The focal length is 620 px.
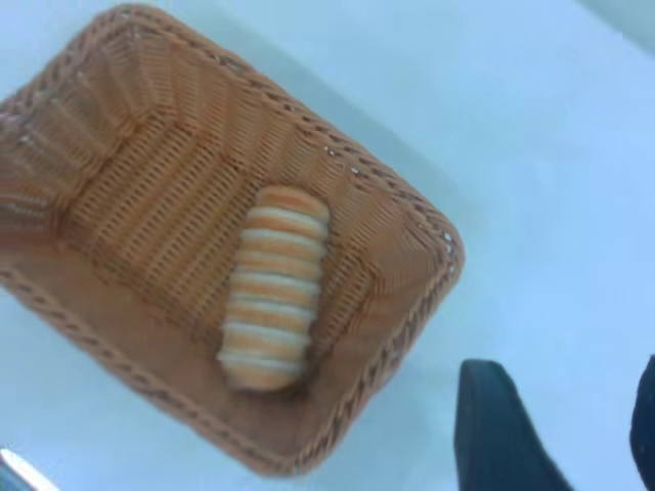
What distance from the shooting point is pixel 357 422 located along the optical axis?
0.459 meters

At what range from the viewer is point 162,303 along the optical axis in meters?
0.455

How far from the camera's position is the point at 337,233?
46.4 cm

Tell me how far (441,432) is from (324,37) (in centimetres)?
32.6

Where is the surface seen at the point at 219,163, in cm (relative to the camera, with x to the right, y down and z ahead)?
(-7.9, -6.7, 47.7)

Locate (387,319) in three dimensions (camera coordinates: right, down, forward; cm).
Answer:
(4.3, 4.6, 41.2)

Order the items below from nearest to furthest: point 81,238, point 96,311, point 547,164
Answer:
point 96,311 → point 81,238 → point 547,164

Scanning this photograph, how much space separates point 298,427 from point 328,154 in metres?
0.178

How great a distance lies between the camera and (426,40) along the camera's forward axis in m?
0.521

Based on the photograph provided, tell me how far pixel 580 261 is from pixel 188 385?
31.7 centimetres

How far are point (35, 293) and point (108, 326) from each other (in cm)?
4.7

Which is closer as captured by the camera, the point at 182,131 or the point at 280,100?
the point at 280,100

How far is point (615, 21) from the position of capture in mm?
539

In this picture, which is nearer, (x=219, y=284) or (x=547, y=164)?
(x=219, y=284)

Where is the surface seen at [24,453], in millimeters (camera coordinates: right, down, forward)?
(-208, 142, 438)

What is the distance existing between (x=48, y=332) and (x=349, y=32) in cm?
33.1

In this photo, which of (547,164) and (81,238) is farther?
(547,164)

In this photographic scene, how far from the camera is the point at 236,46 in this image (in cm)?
50.6

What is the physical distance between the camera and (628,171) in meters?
0.515

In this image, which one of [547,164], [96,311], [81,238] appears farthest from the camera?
[547,164]

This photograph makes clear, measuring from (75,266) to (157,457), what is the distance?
0.481 ft

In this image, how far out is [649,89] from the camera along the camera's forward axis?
530mm

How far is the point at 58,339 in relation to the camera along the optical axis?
1.486 feet
